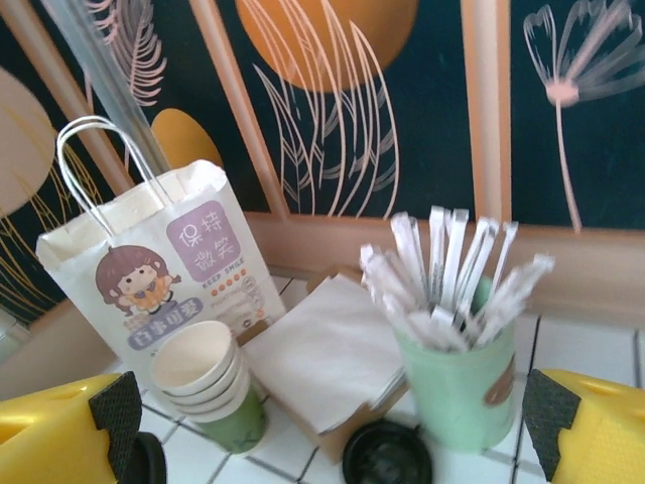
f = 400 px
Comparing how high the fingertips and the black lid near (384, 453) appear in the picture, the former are higher.
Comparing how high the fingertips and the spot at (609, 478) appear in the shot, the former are higher.
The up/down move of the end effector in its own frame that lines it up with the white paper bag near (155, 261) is 143 millimetres down.
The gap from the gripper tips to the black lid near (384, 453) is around 365 millimetres.
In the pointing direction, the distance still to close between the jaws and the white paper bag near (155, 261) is 324 millimetres.
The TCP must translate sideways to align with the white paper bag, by 191 millimetres to the left.
